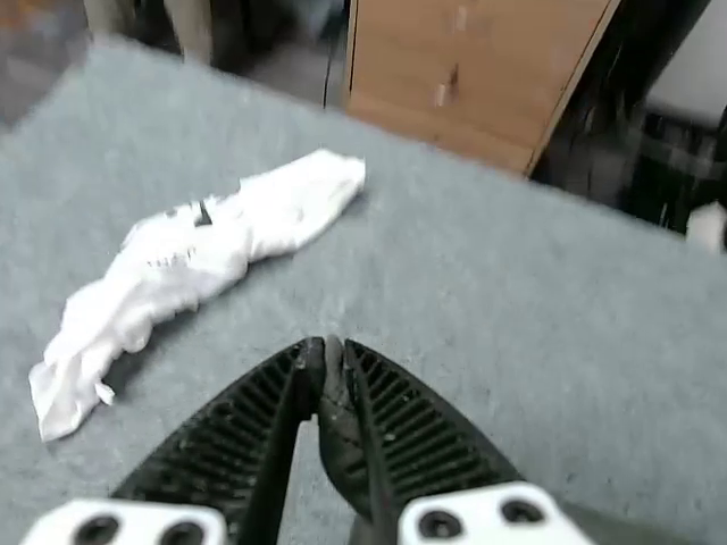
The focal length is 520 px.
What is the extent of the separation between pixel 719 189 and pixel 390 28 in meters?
0.81

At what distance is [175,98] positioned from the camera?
25.34 inches

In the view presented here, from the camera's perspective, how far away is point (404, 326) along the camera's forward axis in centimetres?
45.6

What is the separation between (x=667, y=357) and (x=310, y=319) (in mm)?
307

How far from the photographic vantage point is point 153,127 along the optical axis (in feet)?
1.99

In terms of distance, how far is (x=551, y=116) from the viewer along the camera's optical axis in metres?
1.08

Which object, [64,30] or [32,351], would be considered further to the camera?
[64,30]

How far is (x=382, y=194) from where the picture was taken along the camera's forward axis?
0.55 meters

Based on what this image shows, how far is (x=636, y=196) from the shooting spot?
1308mm

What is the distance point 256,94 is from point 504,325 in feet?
1.37

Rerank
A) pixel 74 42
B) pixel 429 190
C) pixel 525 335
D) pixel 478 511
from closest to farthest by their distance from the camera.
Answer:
1. pixel 478 511
2. pixel 525 335
3. pixel 429 190
4. pixel 74 42

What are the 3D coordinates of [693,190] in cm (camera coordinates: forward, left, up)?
(118.8, -78.8, 17.8)

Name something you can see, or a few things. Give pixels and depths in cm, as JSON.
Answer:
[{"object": "wooden cabinet", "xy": [477, 68], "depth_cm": 105.0}]

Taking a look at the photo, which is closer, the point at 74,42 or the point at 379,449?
the point at 379,449

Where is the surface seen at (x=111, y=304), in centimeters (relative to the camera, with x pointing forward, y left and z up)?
(39.2, 18.0, -2.8)

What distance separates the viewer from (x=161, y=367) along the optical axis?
0.43 m

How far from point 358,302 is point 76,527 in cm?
40.2

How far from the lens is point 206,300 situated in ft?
1.53
